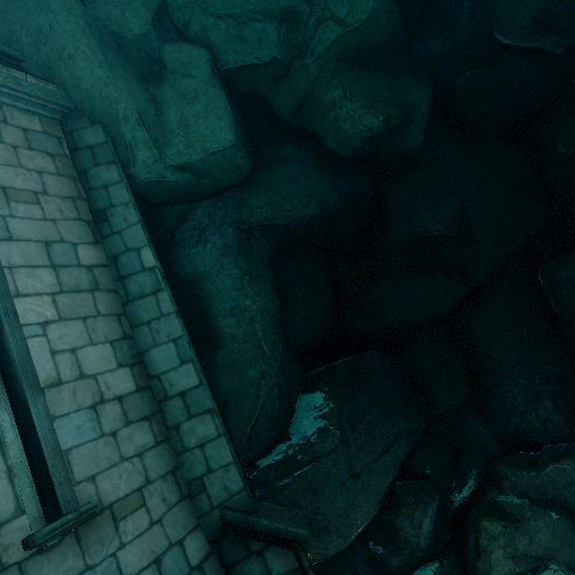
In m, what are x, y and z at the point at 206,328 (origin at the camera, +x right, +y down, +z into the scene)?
(-1.29, 0.67, 5.70)

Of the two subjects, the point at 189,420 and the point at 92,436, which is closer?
the point at 92,436

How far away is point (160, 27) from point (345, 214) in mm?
4591

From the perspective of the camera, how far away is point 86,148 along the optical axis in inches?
202

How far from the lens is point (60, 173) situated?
4.80 meters

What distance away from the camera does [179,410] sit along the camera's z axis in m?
4.28

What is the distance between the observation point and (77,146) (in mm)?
5120

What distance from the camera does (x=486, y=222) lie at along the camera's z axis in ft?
29.8

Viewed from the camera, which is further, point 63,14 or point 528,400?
point 528,400

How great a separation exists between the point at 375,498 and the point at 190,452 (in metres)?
5.77

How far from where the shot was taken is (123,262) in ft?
15.5

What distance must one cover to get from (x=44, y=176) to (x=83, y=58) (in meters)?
1.76

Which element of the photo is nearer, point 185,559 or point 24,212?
point 185,559

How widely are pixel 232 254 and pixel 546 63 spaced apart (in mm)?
7370

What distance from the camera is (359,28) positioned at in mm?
5473

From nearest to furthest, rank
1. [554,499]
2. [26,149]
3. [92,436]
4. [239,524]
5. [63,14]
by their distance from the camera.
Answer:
[92,436], [239,524], [26,149], [63,14], [554,499]

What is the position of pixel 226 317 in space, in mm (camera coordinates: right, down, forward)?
(-972, 492, 5753)

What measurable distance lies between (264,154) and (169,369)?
4199mm

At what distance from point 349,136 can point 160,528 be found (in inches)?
236

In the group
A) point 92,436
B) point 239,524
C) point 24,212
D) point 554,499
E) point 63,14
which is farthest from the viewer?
point 554,499

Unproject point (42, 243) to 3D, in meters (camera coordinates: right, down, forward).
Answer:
(-2.81, -0.49, 4.16)

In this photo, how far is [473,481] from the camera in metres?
10.1

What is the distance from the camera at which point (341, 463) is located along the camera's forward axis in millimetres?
7645
